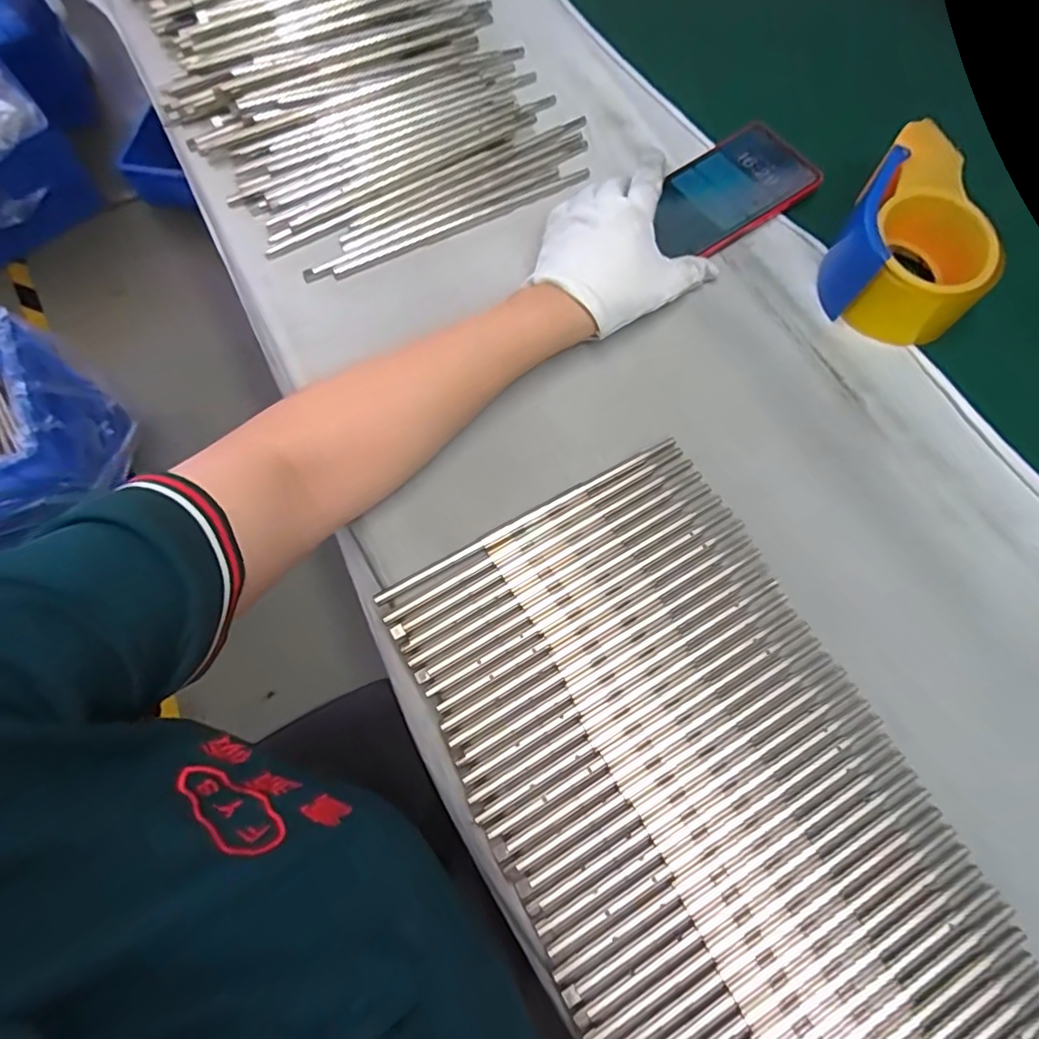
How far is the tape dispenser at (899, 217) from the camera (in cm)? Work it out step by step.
Edge pixels: (945, 134), (828, 318)
Actual size: about 15.1 cm
Size in pixels = sqrt((945 - 828)^2 + (318 - 134)^2) = 218 px
Focal length: about 600 px
Distance from the camera = focal length * actual size / size in pixels = 600 * 15.1 / 218 = 41.6 cm
